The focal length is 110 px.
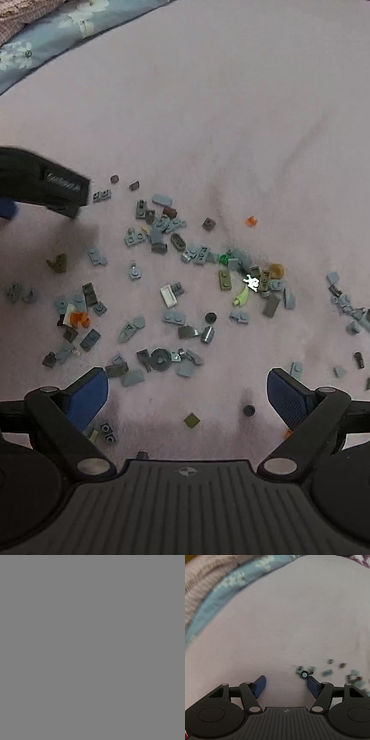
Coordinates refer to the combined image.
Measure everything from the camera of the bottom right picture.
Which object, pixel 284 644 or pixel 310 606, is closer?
pixel 284 644

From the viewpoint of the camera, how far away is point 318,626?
8.27 inches

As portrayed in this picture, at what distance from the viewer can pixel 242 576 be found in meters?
0.275

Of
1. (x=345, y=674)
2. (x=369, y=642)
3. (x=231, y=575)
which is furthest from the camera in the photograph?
(x=231, y=575)

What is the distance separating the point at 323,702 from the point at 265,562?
46.1cm

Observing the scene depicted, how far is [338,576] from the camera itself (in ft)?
1.131

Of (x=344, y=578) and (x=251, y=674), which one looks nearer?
(x=251, y=674)

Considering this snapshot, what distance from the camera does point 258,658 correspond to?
18.7cm

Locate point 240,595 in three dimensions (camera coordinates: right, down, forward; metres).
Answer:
(-0.116, -0.161, 0.286)

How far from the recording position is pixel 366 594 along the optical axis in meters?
0.284

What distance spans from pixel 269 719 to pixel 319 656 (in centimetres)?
15.6

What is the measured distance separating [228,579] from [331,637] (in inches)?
12.98

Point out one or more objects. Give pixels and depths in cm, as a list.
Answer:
- blue flowered sheet (230, 583): 25.5 cm

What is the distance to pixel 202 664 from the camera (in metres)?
0.190

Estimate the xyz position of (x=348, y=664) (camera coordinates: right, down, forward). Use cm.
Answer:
(13.3, 3.2, 16.6)

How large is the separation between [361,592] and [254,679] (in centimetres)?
48.4

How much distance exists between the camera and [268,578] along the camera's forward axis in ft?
1.075

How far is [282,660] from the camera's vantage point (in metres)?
0.182
